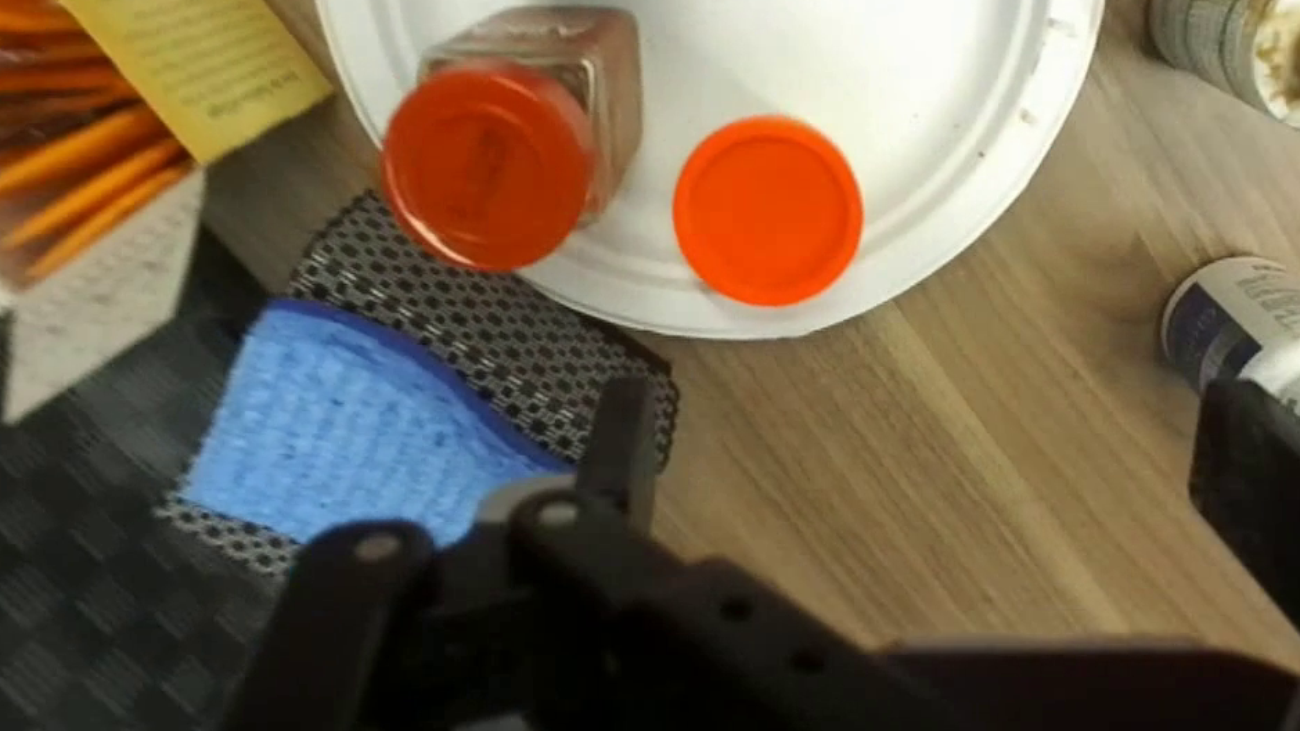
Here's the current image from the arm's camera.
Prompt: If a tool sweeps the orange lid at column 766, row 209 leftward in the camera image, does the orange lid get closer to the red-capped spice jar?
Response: yes

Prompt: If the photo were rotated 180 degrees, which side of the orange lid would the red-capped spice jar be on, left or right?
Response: right

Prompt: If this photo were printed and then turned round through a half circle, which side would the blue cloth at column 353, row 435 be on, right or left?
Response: right

